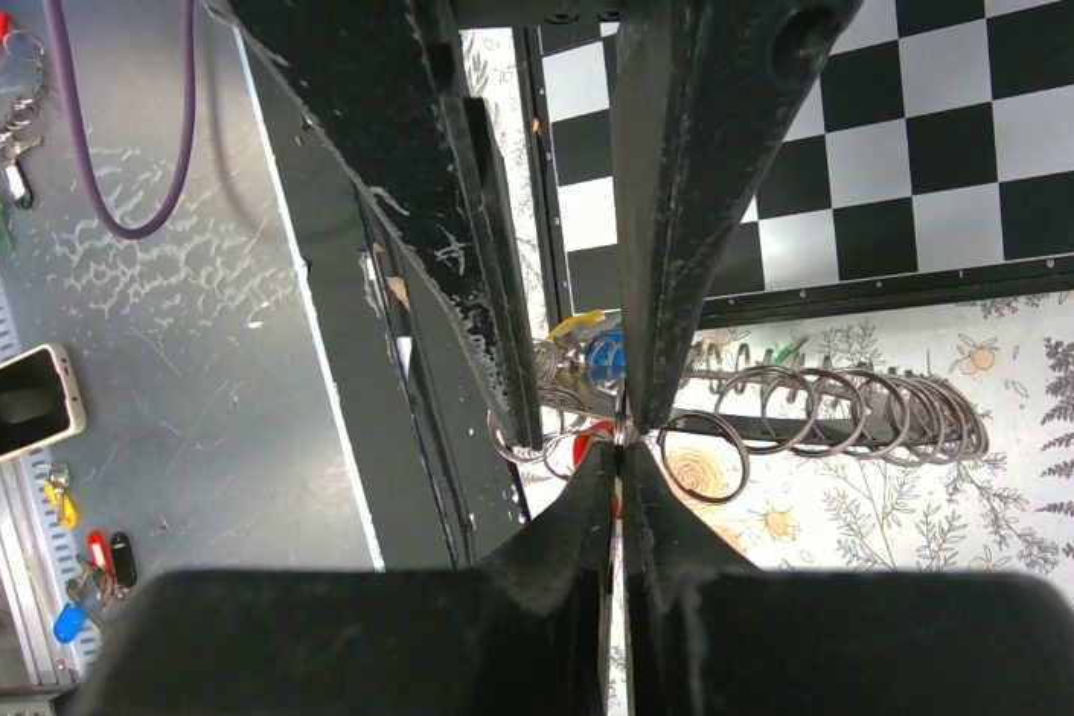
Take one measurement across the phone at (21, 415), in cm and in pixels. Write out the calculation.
True size: about 7.9 cm
Edges: (3, 364), (33, 449)
Size in the image = sqrt((33 - 3)^2 + (449 - 364)^2) = 90 px
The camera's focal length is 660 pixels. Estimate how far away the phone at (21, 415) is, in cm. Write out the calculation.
Distance = focal length * true size / size in the image = 660 * 7.9 / 90 = 57.9 cm
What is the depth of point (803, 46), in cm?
7.2
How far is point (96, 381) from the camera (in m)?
0.547
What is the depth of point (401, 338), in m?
0.433
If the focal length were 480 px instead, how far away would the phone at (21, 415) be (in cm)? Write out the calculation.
Distance = focal length * true size / size in the image = 480 * 7.9 / 90 = 42.1 cm
